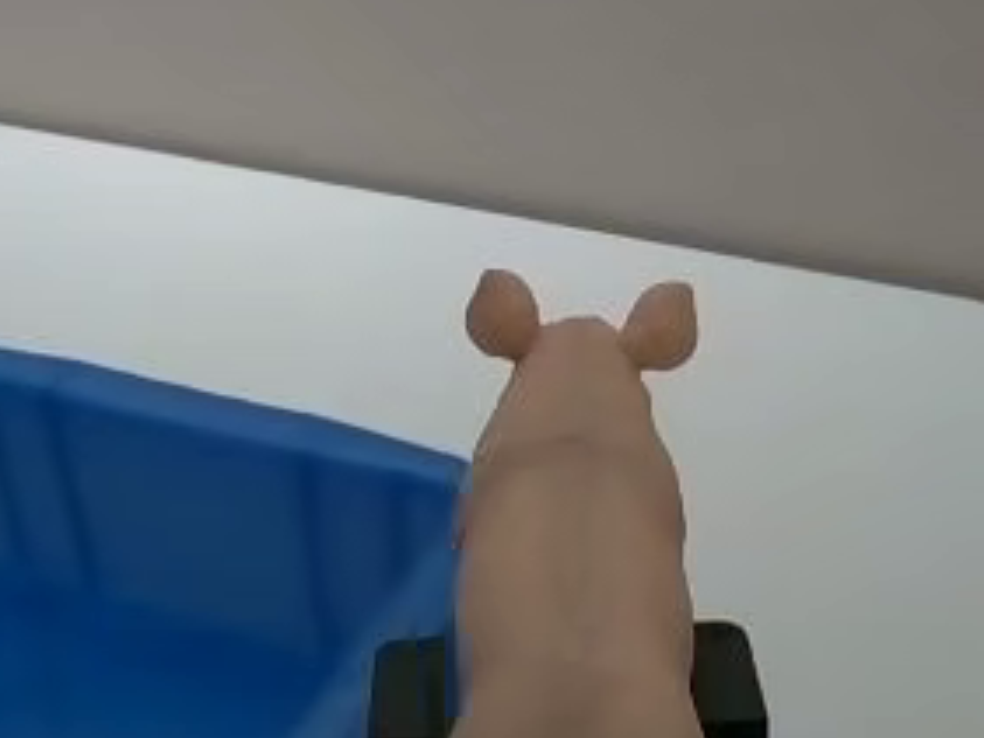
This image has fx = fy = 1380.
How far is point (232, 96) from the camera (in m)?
0.619
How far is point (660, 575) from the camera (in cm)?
16.0
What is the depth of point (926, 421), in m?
0.458
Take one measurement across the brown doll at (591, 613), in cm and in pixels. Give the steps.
Real span ≈ 2.7 cm
Endpoints: (456, 608), (690, 617)
Span in the image = √((690 - 456)² + (617 - 608)²) = 234 px
